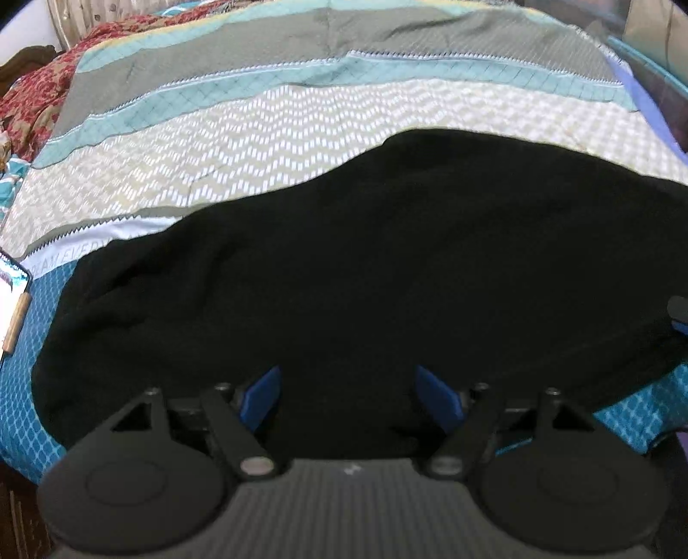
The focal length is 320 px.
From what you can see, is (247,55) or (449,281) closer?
(449,281)

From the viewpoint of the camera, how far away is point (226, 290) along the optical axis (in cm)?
20.2

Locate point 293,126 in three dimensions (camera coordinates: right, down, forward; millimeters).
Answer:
(-74, -209, 355)

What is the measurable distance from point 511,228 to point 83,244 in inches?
16.20

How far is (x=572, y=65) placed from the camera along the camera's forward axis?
1.429 ft

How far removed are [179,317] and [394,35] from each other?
1.998ft

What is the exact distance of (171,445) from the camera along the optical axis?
0.198 feet

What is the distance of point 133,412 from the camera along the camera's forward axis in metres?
0.076

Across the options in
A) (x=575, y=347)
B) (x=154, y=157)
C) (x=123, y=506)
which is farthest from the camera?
(x=154, y=157)

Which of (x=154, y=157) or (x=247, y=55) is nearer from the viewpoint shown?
(x=154, y=157)

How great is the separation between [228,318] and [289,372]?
55 mm

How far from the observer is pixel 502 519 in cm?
4.1

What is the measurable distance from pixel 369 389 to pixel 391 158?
0.187m

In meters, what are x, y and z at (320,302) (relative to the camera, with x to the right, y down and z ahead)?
(-0.020, 0.004, 0.194)

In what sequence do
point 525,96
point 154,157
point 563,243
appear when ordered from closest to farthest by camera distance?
point 563,243 < point 154,157 < point 525,96

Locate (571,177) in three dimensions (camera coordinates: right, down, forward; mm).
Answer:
(205, -110, 237)

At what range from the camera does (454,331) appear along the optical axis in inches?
7.03

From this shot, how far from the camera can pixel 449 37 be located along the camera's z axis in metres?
0.450

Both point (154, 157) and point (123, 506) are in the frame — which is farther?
point (154, 157)

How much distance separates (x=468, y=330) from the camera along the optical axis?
178mm

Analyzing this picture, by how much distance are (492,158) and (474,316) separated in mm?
158

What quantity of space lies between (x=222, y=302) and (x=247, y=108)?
34.5cm

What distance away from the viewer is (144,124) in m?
0.422
